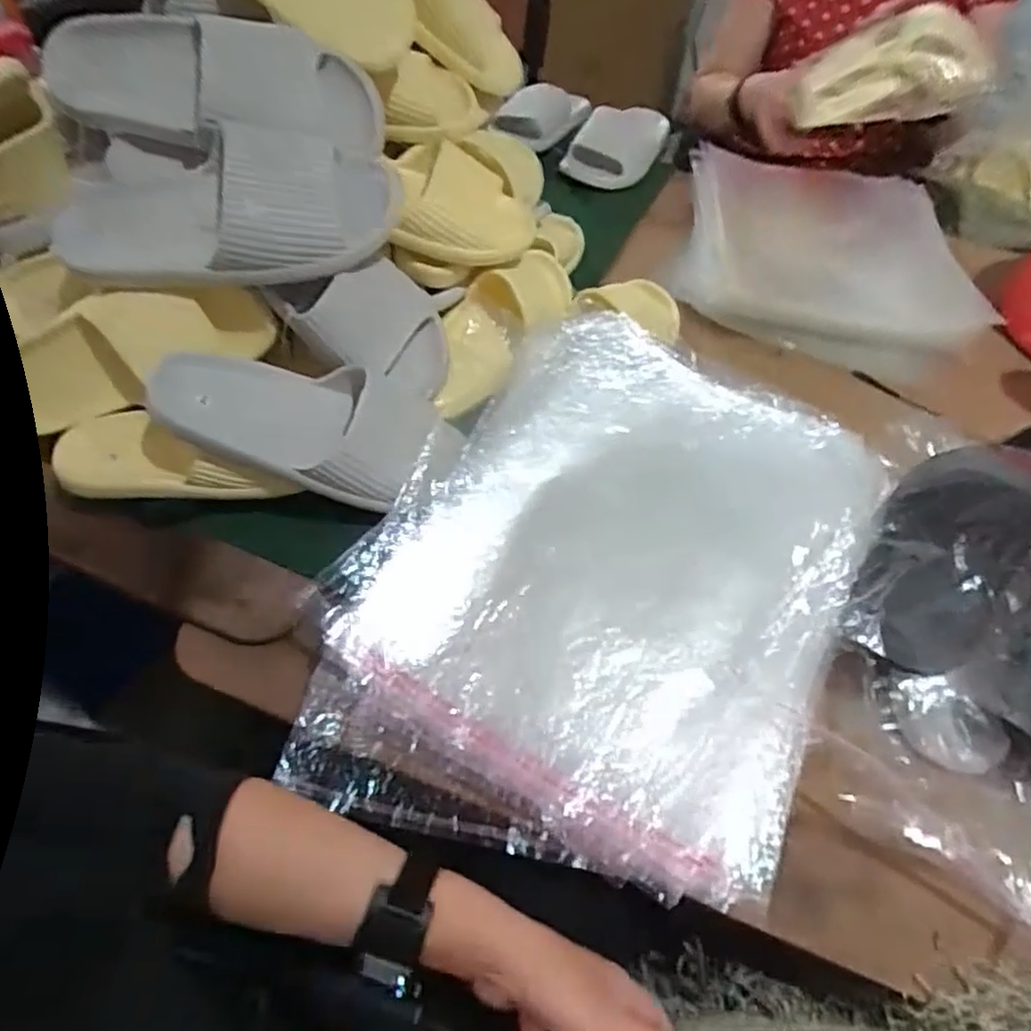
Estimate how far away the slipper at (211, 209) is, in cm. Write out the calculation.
Edge pixels: (63, 204), (402, 202)
True span across the line of sight: about 28.5 cm
Apparent span = sqrt((402 - 63)^2 + (204 - 202)^2) = 339 px
Focal length: about 700 px
Distance = focal length * true span / apparent span = 700 * 28.5 / 339 = 58.8 cm
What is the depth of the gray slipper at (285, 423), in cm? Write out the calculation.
Edge pixels: (164, 360), (448, 460)
True span across the line of sight: about 25.6 cm
Apparent span = sqrt((448 - 164)^2 + (460 - 360)^2) = 301 px
Distance = focal length * true span / apparent span = 700 * 25.6 / 301 = 59.5 cm
